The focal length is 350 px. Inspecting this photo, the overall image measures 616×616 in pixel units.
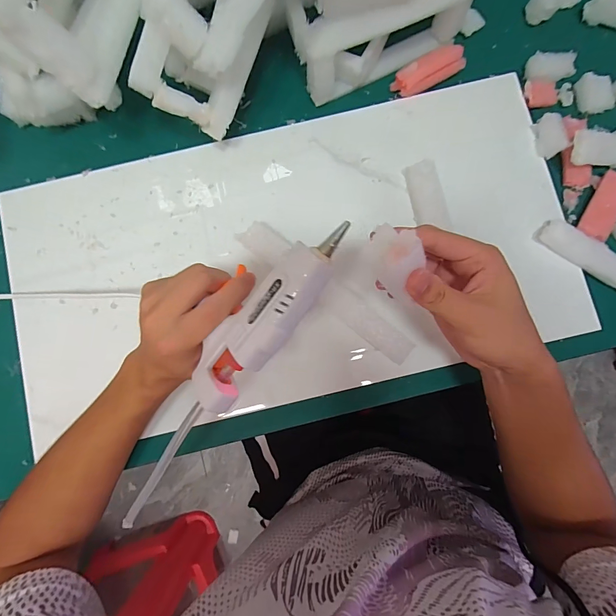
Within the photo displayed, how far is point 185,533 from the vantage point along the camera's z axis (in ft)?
3.088

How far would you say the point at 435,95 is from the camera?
1.273 ft

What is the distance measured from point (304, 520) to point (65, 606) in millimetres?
207

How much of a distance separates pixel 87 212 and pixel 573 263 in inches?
20.73

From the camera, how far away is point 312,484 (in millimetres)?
463

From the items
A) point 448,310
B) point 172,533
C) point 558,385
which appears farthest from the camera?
point 172,533

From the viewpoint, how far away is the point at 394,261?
0.704 ft

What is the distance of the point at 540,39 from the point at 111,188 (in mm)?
517

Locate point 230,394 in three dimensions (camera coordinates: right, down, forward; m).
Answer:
(-0.049, 0.055, 0.219)

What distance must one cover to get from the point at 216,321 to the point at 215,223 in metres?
0.190

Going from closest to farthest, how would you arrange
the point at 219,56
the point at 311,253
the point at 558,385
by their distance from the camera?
the point at 311,253, the point at 558,385, the point at 219,56

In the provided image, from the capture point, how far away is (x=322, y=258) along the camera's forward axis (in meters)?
0.202

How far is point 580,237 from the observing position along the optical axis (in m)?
0.357

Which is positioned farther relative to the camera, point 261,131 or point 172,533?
point 172,533

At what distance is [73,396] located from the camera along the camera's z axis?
1.191 feet

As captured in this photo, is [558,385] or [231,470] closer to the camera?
[558,385]

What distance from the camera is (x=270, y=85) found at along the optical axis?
1.344 feet

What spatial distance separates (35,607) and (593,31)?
2.518 ft

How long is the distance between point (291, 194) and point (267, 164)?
0.043 meters

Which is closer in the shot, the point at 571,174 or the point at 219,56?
the point at 219,56

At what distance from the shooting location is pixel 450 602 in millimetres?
223

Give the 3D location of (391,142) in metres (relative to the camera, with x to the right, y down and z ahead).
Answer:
(0.093, -0.184, 0.387)

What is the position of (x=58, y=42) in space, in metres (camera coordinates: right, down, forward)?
(-0.195, -0.208, 0.272)
